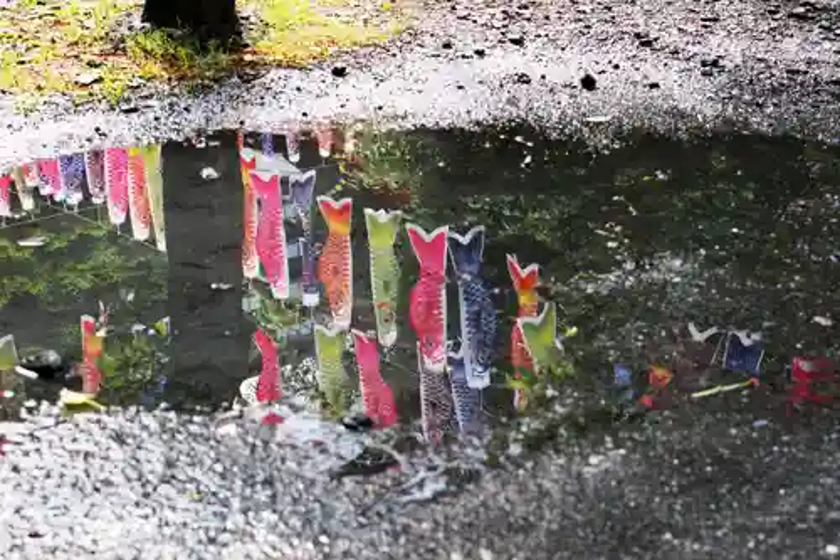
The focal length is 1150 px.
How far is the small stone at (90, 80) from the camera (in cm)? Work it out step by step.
Endpoints: (75, 82), (101, 76)
Physical size: about 11.8 cm
Size in the image = sqrt((101 - 75)^2 + (82 - 76)^2) = 27 px
Depth = focal length * physical size / size in the image = 1150 * 11.8 / 27 = 502.6 cm
